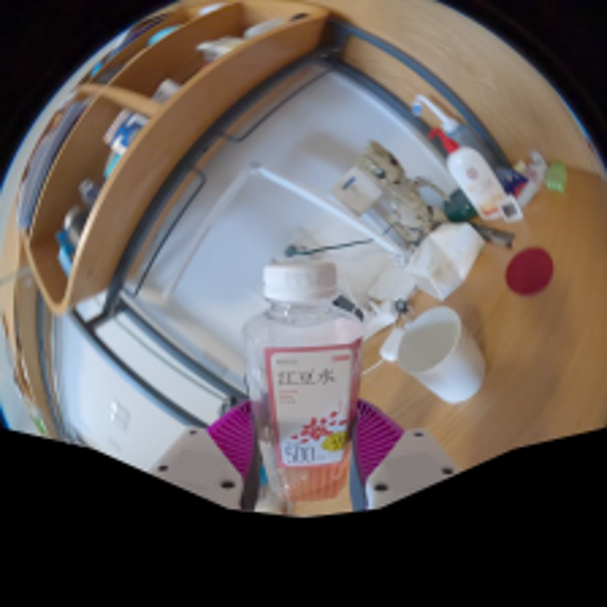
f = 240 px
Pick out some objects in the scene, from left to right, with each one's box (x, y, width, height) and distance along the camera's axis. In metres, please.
1. white tissue box: [333, 168, 49, 46]; 0.438 m
2. white mug: [398, 306, 87, 98]; 0.216 m
3. white tissue box: [406, 222, 79, 79]; 0.313 m
4. green plastic object: [444, 190, 33, 32]; 0.377 m

